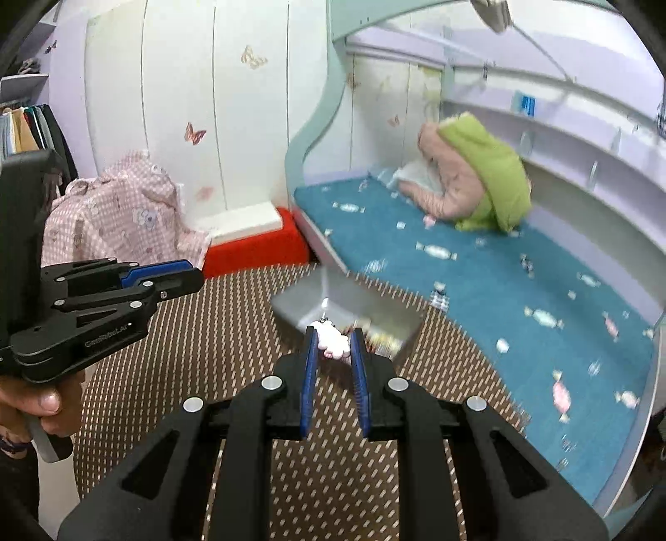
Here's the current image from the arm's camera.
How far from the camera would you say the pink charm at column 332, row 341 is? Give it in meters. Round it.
Roughly 0.13 meters.

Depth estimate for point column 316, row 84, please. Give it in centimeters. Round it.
Roughly 117 centimeters.

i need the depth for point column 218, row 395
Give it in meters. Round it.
Roughly 0.25 meters.

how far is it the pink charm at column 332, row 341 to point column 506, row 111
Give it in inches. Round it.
Roughly 64 inches.

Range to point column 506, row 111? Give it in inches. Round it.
Roughly 39 inches.

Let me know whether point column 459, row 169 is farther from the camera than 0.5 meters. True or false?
True.

